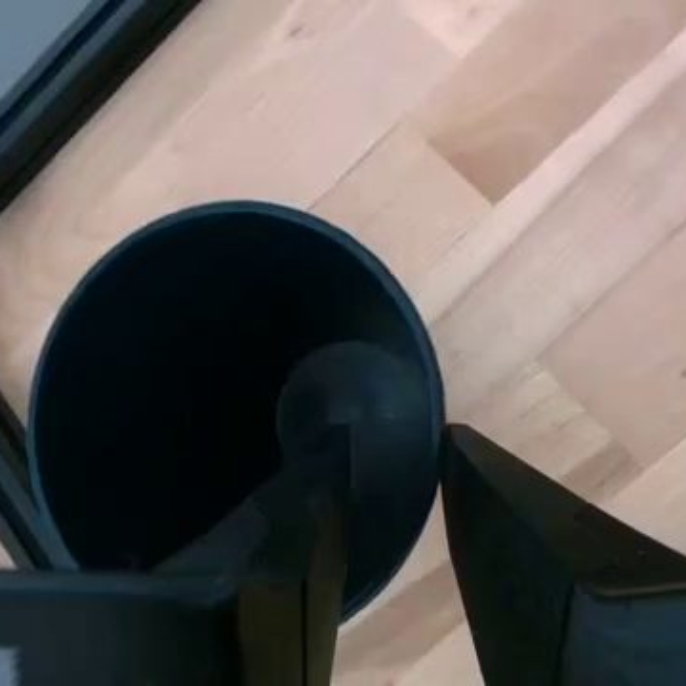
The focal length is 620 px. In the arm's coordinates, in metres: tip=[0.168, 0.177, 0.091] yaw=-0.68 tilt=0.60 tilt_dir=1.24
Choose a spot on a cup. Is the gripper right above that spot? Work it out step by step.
Cup: pixel (220, 383)
Going straight down, the gripper lands at: (434, 468)
Error right in the picture ≈ -0.048 m
Error up in the picture ≈ 0.020 m
Picture right, in the arm's axes = (cos(yaw), sin(yaw)) = (cos(-0.68), sin(-0.68)) = (0.778, -0.629)
Picture up, in the arm's axes = (-sin(yaw), cos(yaw)) = (0.629, 0.778)
Move = error right * picture right + error up * picture up = -0.048 * (0.778, -0.629) + 0.020 * (0.629, 0.778) = (-0.025, 0.046) m
Goal = tip + move = (0.168, 0.177) + (-0.025, 0.046) = (0.143, 0.223) m
Length of the move = sqrt((-0.025)^2 + 0.046^2) = 0.052 m
Lined up (within 0.02 m)? 0.052 >= 0.02, so no
